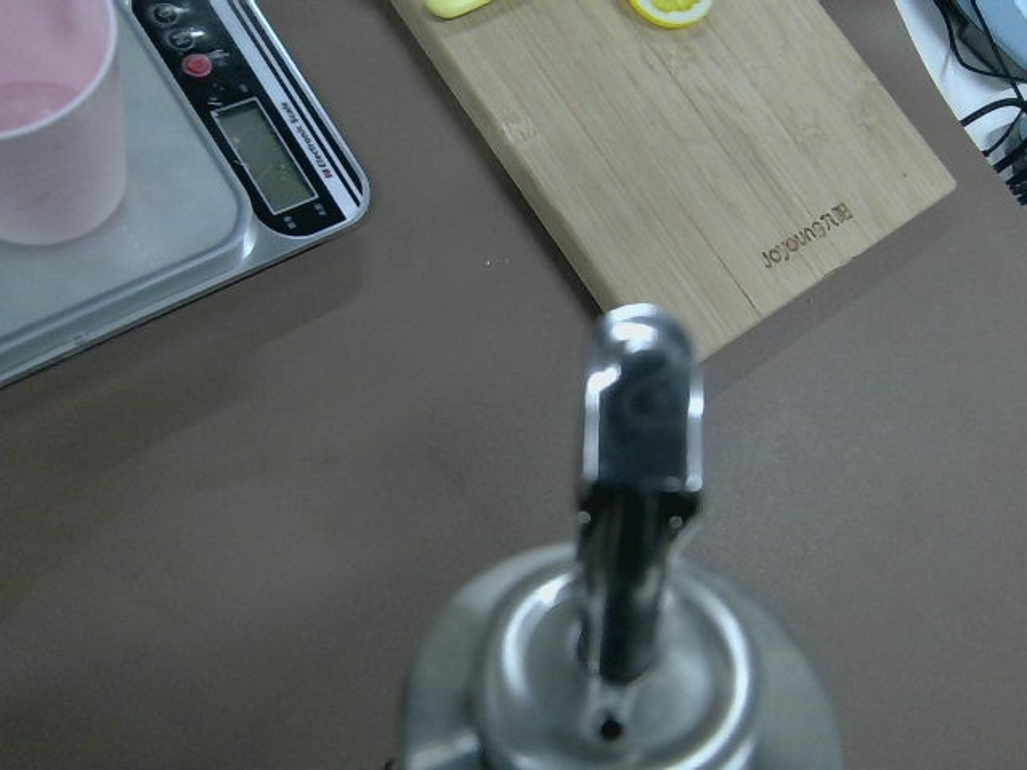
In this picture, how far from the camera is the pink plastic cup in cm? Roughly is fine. 22
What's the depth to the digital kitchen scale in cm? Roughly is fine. 31
